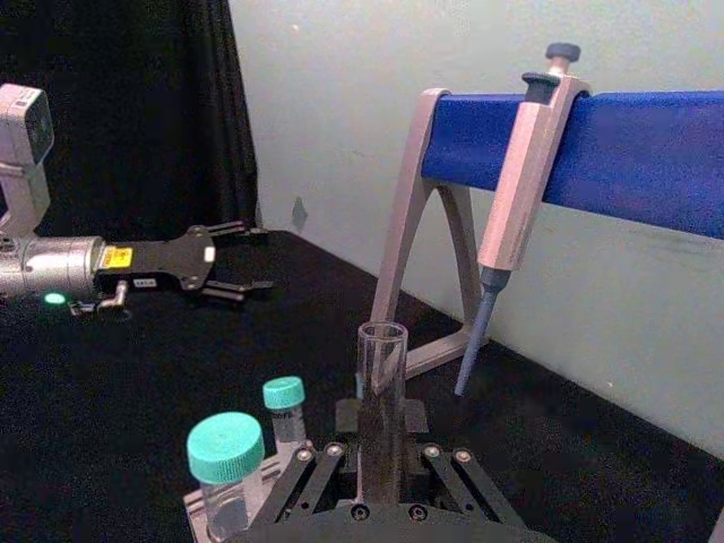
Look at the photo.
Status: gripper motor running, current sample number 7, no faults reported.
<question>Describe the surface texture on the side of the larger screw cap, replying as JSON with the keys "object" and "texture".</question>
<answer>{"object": "larger screw cap", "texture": "fine vertical ridges"}</answer>
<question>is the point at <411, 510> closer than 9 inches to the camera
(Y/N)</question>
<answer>Y.</answer>
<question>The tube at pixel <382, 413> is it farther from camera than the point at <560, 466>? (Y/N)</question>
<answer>N.</answer>
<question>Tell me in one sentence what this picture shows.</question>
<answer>A gripper holds a clear tube above a black surface, with capped containers beside it, a pipette hanging on a stand, and another robot arm on the left.</answer>
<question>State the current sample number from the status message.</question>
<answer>The current sample number is 7.</answer>
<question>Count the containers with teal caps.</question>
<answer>Two containers</answer>
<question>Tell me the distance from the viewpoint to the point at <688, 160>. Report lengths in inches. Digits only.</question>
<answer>8.7</answer>
